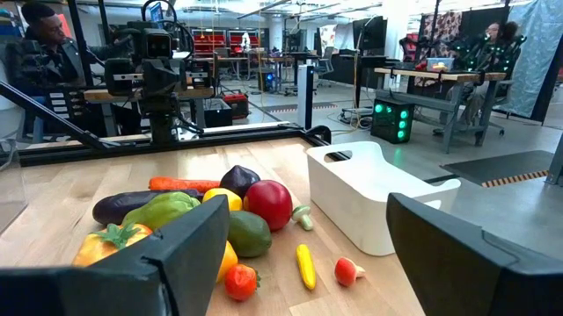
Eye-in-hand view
Prompt: How far do I shift left or right to line up with the red apple at (268, 203)?
Response: 2.7 cm left

Prompt: Is the green pepper at (171, 204) within a radius of 10 cm around the gripper fingertips?
Response: nope

Prompt: would 20 cm of forward travel leave the gripper short of the white bin at (339, 197)
Response: yep

Prompt: Sideways distance, fingertips to the white bin at (339, 197)?
Response: 6.6 cm right

